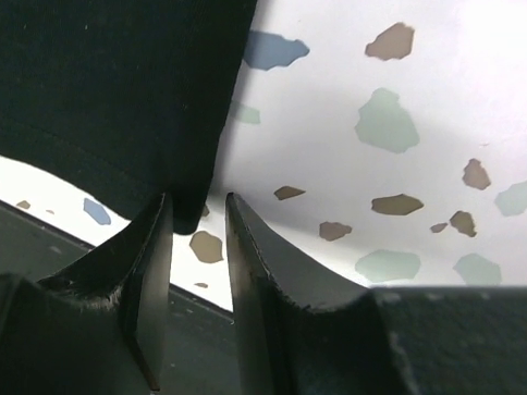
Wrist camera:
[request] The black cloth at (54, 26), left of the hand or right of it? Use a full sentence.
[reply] Horizontally, the black cloth at (54, 26) is offset from the gripper to the left.
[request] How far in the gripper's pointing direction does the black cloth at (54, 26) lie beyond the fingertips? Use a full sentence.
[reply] The forward offset of the black cloth at (54, 26) from the gripper's fingertips along the tool axis is 0.028 m.
